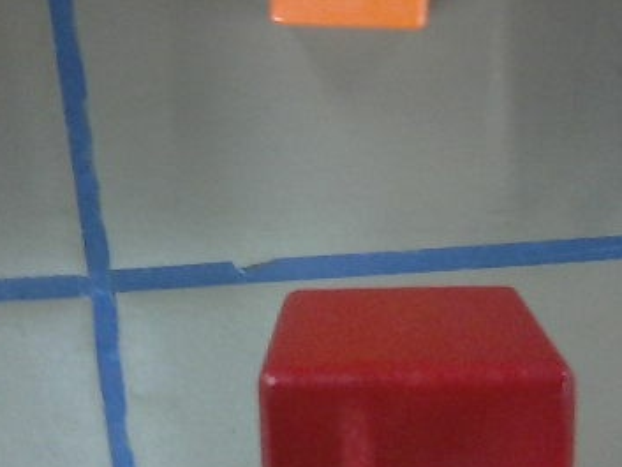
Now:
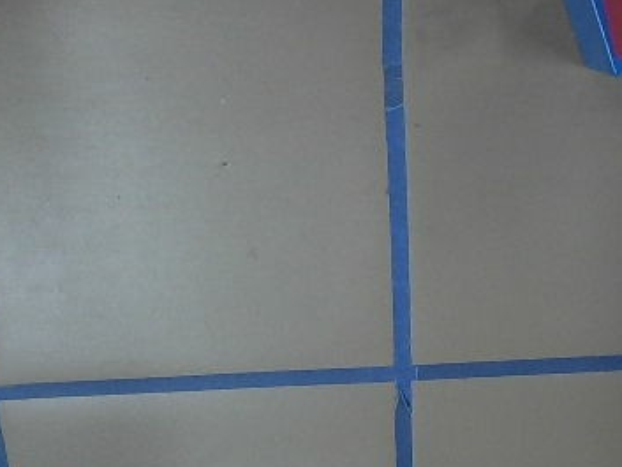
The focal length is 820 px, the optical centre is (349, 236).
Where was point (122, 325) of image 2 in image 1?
out of view
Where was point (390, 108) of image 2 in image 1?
out of view
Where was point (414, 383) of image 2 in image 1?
out of view
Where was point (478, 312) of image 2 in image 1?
out of view
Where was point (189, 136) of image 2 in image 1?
out of view
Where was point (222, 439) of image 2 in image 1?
out of view
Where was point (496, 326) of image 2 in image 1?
out of view
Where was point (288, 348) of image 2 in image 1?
out of view
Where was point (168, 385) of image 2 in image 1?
out of view
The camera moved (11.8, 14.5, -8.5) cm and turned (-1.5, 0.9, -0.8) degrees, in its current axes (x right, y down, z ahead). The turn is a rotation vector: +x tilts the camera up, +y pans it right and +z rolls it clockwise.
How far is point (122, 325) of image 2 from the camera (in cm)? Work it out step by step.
Match in image 1: out of view, so can't triangulate
Depth by eye ≈ 47.1 cm
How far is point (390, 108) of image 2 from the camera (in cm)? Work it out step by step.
Match in image 1: out of view, so can't triangulate
Depth by eye ≈ 43.6 cm
